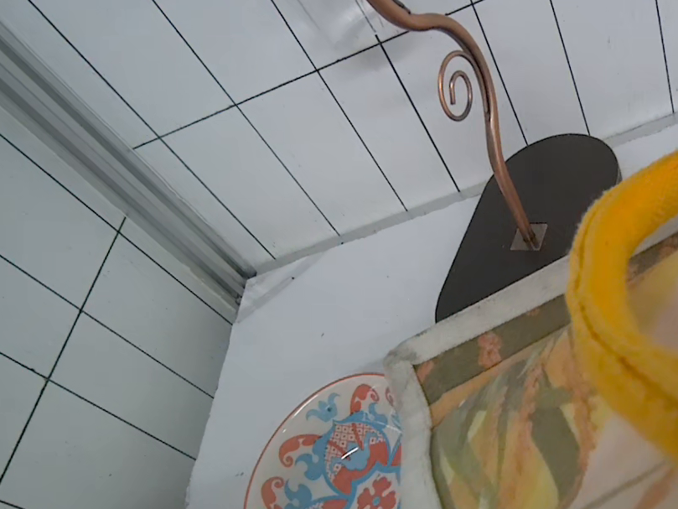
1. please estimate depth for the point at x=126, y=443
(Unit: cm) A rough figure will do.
Roughly 50 cm.
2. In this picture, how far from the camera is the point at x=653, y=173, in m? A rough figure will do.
The camera is 0.14 m from the point at x=653, y=173.
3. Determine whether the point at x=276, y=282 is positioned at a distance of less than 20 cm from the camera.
No.
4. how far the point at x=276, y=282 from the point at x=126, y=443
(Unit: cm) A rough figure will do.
About 17 cm.
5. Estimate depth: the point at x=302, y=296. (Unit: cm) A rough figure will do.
Roughly 54 cm.
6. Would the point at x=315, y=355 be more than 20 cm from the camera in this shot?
Yes.
